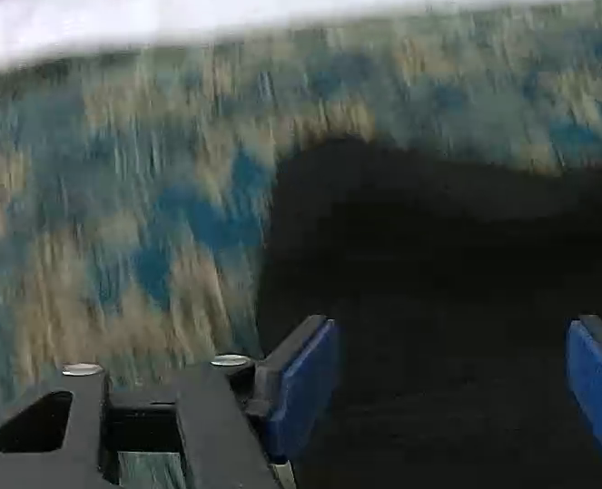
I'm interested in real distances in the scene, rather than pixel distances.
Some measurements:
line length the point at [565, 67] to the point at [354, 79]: 15.9 cm
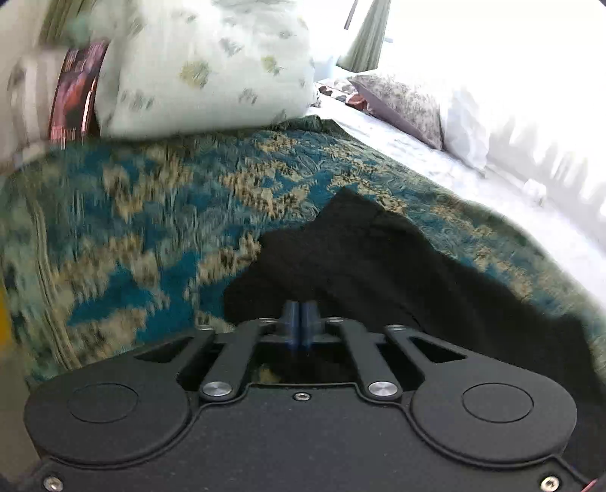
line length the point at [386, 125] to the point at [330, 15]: 90.2 cm
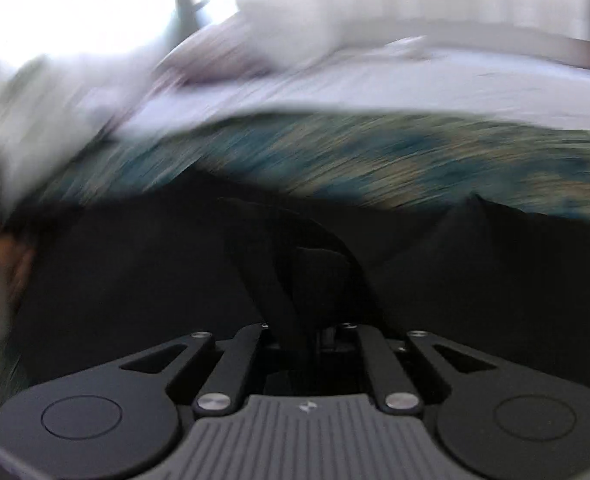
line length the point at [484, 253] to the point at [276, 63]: 93.2 cm
